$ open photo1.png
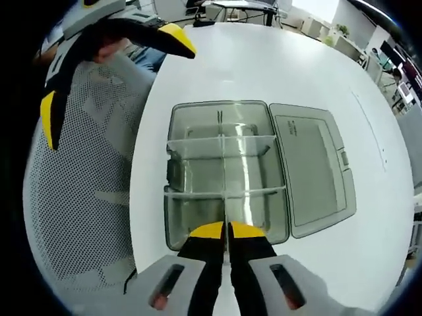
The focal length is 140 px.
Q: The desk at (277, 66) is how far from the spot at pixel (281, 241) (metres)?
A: Somewhere around 0.352 m.
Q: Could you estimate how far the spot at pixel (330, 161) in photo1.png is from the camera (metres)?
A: Around 0.152 m.
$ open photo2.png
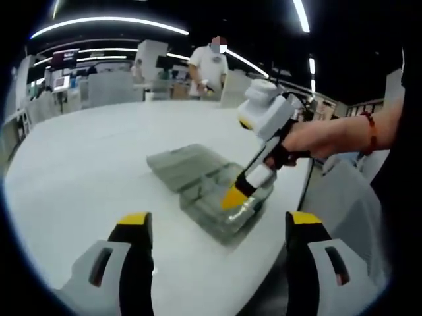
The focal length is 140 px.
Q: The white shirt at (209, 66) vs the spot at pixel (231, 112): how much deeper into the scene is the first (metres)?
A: By about 0.277 m.
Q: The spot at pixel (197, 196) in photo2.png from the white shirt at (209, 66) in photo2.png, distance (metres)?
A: 1.667 m or so.
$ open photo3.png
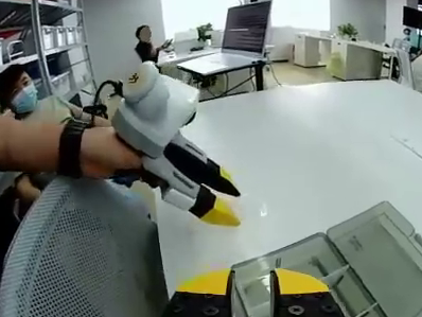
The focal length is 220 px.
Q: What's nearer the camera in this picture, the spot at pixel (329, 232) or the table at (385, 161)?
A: Pretty sure it's the spot at pixel (329, 232).
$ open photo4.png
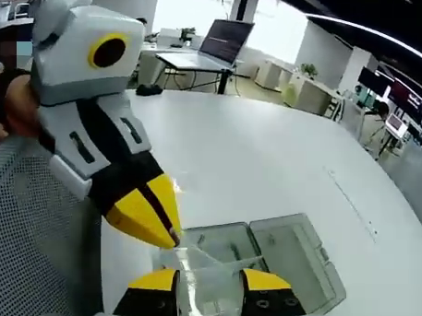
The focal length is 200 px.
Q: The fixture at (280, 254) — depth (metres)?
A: Roughly 0.232 m from the viewpoint.
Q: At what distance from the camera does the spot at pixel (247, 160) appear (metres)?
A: About 0.451 m from the camera.
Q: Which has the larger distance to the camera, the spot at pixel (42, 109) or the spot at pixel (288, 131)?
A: It's the spot at pixel (288, 131).
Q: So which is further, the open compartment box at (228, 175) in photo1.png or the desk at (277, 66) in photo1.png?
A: The desk is further.
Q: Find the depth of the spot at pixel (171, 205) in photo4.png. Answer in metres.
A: The spot at pixel (171, 205) in photo4.png sits about 0.128 m away.
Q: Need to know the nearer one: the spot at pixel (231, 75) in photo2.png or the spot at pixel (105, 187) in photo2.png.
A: That would be the spot at pixel (105, 187) in photo2.png.
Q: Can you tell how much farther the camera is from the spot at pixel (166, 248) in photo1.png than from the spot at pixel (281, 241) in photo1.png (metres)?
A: Around 0.035 m deeper.
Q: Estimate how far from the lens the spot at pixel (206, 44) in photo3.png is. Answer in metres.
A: The depth is 2.550 m.
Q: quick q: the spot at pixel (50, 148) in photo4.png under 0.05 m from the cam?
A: No.
